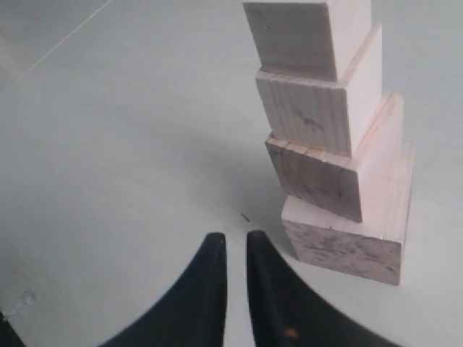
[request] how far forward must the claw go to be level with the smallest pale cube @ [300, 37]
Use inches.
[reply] Around 2.3 in.
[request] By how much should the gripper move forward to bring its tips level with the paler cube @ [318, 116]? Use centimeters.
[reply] Around 7.6 cm.
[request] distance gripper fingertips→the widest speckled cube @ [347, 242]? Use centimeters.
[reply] Around 15.1 cm.
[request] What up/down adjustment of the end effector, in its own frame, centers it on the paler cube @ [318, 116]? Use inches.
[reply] 1.2 in up.
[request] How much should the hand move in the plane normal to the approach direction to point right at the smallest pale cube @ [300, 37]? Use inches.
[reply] 1.1 in to the right / 2.7 in up.
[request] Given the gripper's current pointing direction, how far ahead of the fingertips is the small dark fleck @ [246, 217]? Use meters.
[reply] Around 0.216 m.
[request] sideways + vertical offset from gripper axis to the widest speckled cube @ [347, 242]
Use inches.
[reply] 3.2 in to the right / 2.6 in down.
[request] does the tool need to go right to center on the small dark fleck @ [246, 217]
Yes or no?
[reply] Yes.
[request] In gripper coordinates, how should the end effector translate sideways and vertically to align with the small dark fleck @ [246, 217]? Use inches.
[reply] 0.7 in to the right / 4.3 in down.
